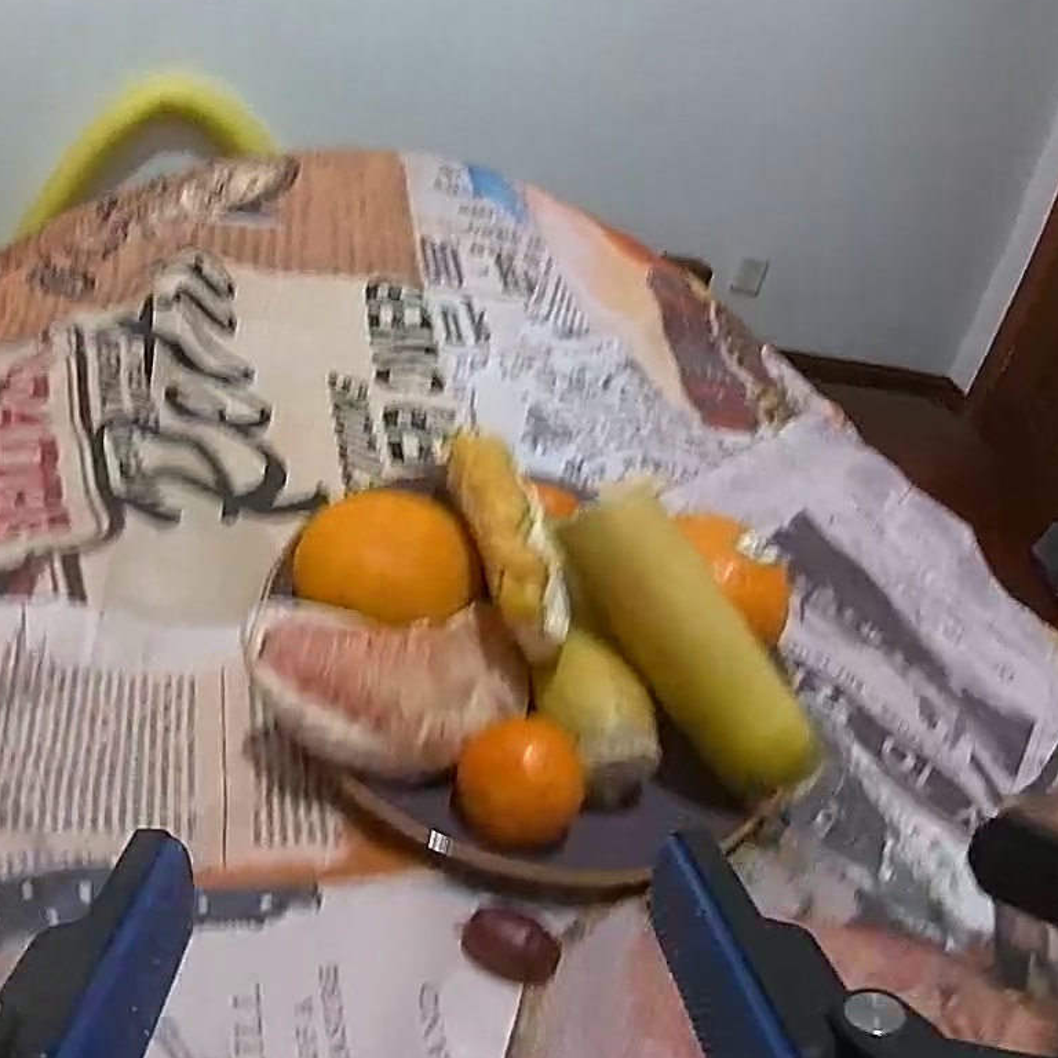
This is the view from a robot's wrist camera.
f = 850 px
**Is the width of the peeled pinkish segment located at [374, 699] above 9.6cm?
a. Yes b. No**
b. No

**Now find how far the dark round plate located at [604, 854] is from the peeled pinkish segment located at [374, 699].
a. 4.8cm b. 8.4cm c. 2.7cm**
b. 8.4cm

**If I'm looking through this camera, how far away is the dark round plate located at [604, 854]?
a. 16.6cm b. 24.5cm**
b. 24.5cm

